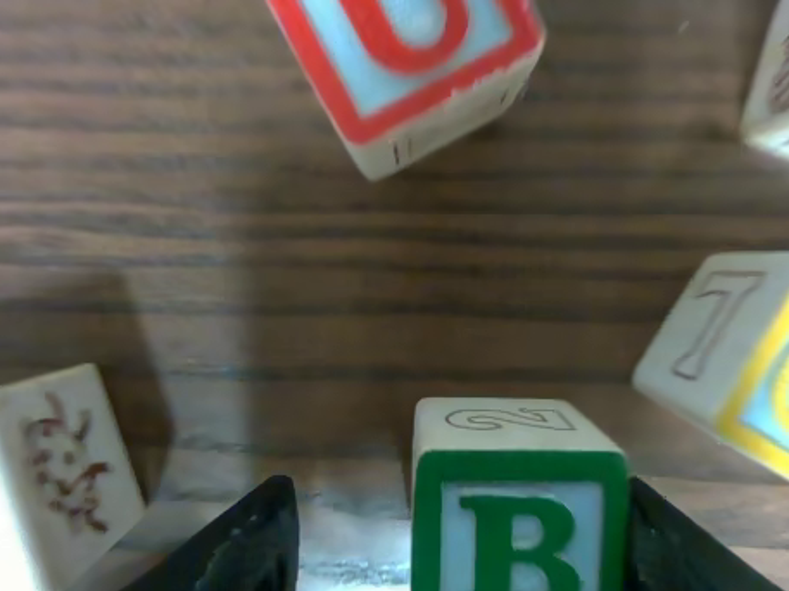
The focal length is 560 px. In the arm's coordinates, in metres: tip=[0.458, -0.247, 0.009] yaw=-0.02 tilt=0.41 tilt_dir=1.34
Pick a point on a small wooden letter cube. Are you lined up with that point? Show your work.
Small wooden letter cube: at (16, 493)
Where the gripper would land: (442, 510)
Error right in the image ≈ -0.059 m
Error up in the image ≈ 0.010 m
Image right, in the arm's axes = (cos(yaw), sin(yaw)) = (cos(-0.02), sin(-0.02)) = (1.000, -0.020)
Image up, in the arm's axes = (-sin(yaw), cos(yaw)) = (0.020, 1.000)
Move = error right × image right + error up × image up = -0.059 × (1.000, -0.020) + 0.010 × (0.020, 1.000) = (-0.059, 0.011) m
Target = tip + move = (0.458, -0.247) + (-0.059, 0.011) = (0.399, -0.236) m
Distance to move = √((-0.059)² + 0.011²) = 0.060 m
Lined up (within 0.02 m)? 0.060 ≥ 0.02, so no
